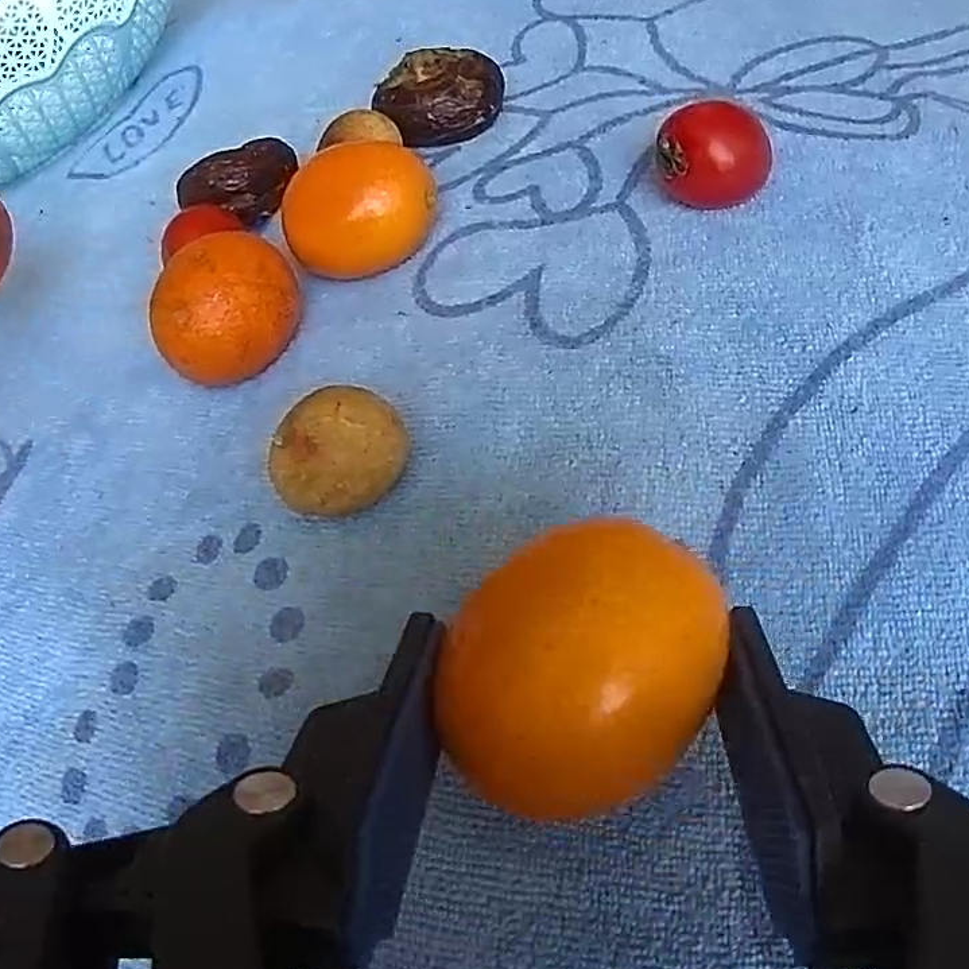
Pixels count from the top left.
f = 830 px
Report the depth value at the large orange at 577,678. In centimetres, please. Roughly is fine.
About 10cm.
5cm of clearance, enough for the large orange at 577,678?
Yes.
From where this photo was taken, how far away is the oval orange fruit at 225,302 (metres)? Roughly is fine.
I'd estimate 0.18m.
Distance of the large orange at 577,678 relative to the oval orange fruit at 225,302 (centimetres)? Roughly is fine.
Estimated: 14cm.
